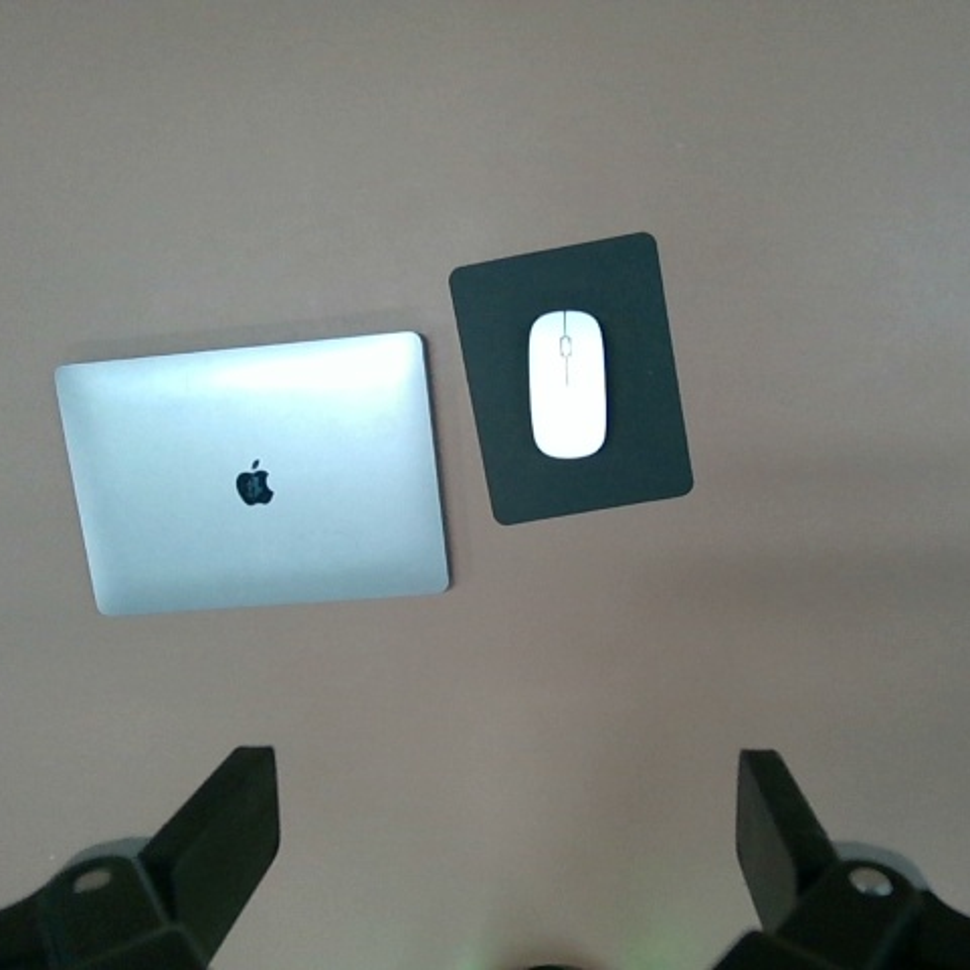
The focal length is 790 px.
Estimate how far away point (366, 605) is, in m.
0.657
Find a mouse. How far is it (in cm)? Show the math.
Pixel: (564, 342)
Opposite edges: (564, 309), (570, 459)
Size in pixels = √((570 − 564)² + (459 − 309)²) = 150 px
Real size ≈ 11.5 cm
Distance = focal length × real size ÷ size in pixels = 790 × 11.5 ÷ 150 = 60.6 cm
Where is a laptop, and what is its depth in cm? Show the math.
Pixel: (255, 475)
Opposite edges: (77, 496), (435, 461)
Size in pixels = √((435 − 77)² + (496 − 461)²) = 360 px
Real size ≈ 30.5 cm
Distance = focal length × real size ÷ size in pixels = 790 × 30.5 ÷ 360 = 66.9 cm
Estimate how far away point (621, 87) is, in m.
0.589
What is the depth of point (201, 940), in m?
0.127
